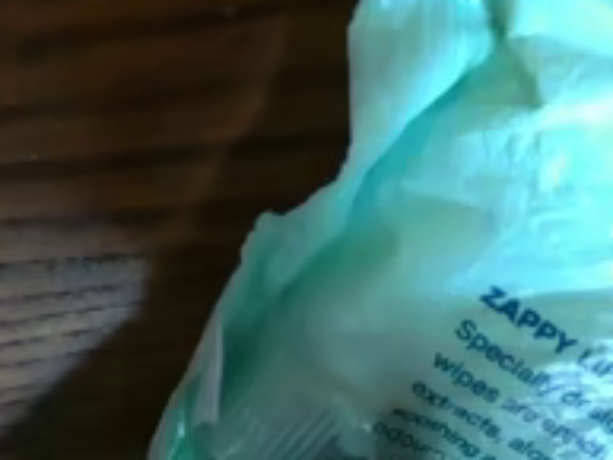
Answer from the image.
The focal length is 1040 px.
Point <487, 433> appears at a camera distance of 3.2 inches.
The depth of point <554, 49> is 2.7 inches.
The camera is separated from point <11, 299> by 3.7 inches.
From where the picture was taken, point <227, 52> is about 3.2 inches away.
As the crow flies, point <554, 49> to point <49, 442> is 2.5 inches.
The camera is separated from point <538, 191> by 2.8 inches.
